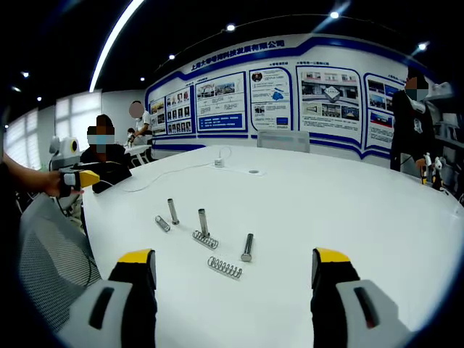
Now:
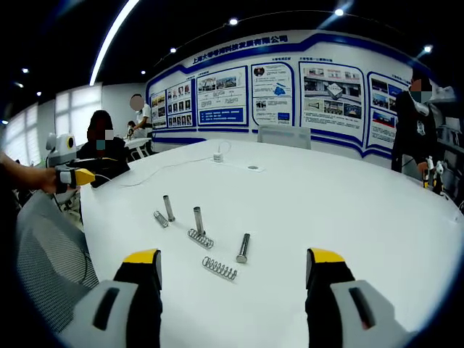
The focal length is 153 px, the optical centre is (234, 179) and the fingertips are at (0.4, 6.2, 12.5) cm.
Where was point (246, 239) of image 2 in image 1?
[250, 239]
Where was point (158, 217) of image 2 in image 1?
[159, 221]
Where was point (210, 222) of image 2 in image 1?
[214, 223]
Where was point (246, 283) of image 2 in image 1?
[251, 282]
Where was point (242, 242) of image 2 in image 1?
[246, 242]
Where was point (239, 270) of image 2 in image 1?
[244, 269]
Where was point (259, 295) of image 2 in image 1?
[265, 292]
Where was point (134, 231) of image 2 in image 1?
[137, 235]
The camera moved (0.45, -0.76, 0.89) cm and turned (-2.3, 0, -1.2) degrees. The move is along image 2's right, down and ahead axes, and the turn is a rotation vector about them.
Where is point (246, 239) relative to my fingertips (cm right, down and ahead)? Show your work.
Match in image 1: (250, 239)
Lens distortion: small
Corrected for the turn = (250, 239) rotated by (2.3, 0, 1.2) degrees = (249, 232)
Parallax in y = 232 − 239 = -7 px, too small to triangulate
Depth by eye ≈ 23.7 cm
Right of the camera ≈ 2.0 cm
Down from the camera ≈ 9.9 cm
Offset = (right, down, depth) − fingertips = (2.0, 9.9, 23.7) − (0.4, 6.2, 12.5) = (1.6, 3.7, 11.2) cm
If I closed now, would that point be between the fingertips? no
